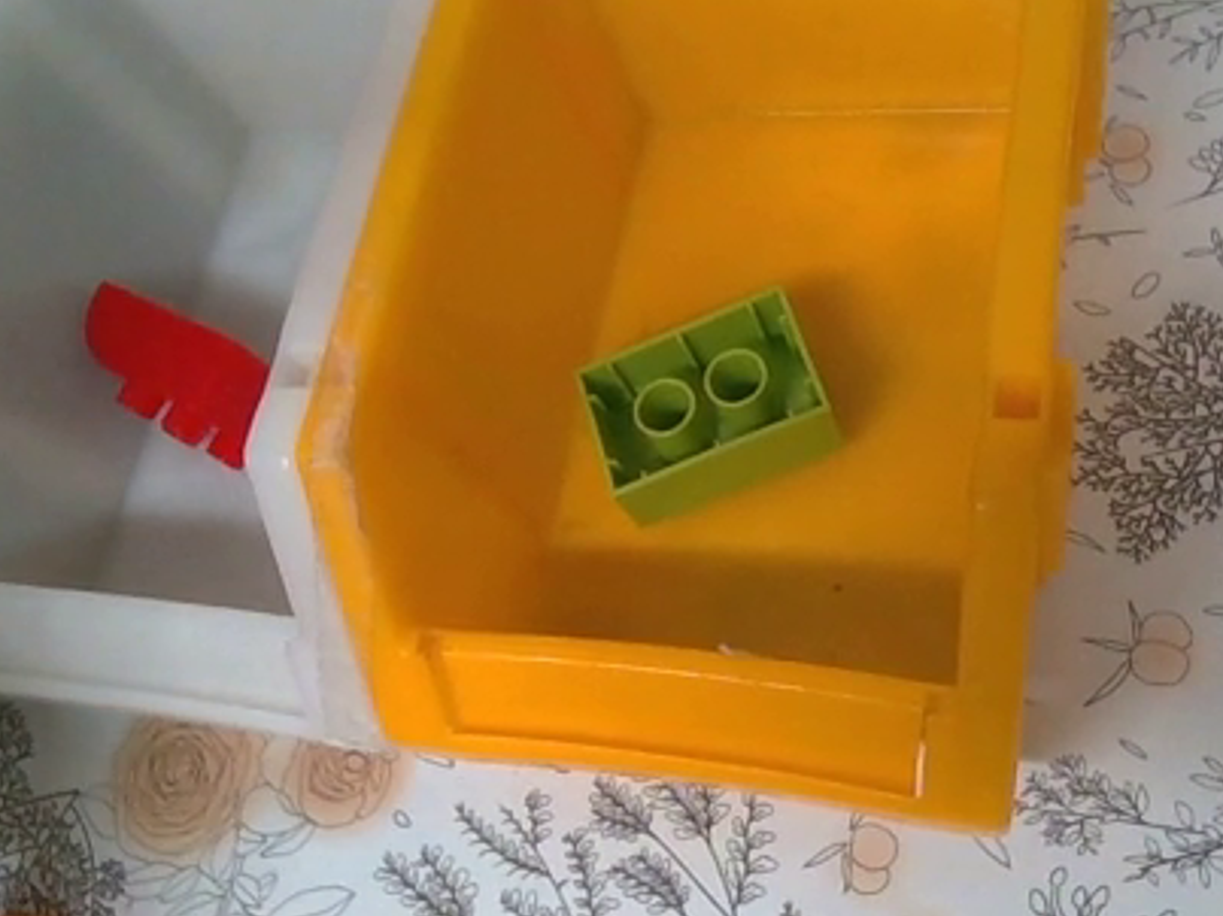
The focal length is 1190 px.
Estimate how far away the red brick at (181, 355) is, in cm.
28.1
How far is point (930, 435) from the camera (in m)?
0.254
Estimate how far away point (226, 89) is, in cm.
30.8
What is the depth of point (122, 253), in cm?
28.9
